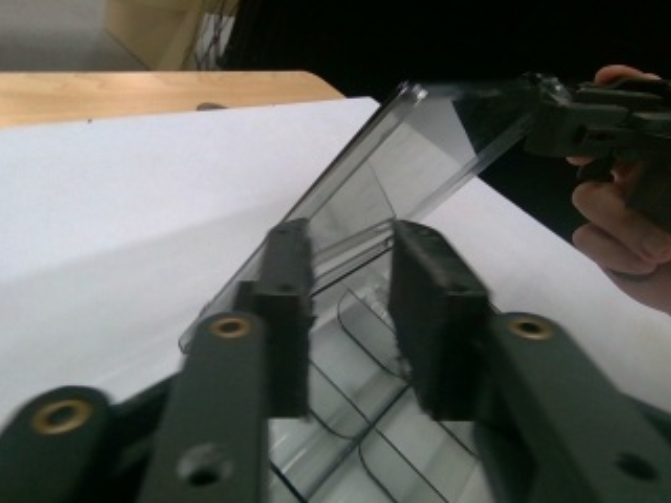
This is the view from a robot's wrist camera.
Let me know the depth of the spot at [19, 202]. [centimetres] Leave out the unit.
23.4
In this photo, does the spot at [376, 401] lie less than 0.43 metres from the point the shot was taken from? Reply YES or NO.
YES
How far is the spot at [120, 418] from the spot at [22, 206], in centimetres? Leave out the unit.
22.7
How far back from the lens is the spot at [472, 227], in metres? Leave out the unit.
0.461
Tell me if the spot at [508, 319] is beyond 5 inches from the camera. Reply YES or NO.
NO
